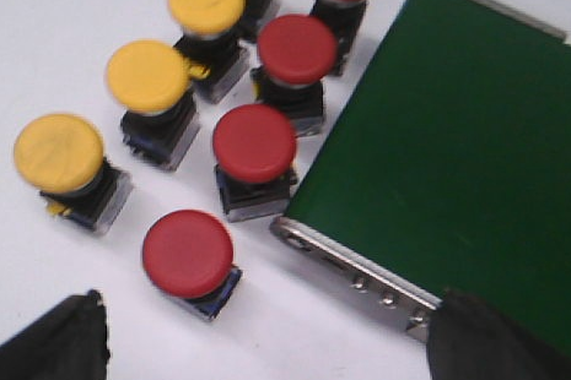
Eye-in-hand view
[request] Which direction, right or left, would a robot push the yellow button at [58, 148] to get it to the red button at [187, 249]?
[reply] right
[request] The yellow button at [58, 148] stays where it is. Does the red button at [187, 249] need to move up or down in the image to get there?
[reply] up
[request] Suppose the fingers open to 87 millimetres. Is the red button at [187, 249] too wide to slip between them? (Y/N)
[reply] N
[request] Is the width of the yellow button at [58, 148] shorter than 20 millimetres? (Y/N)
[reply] N
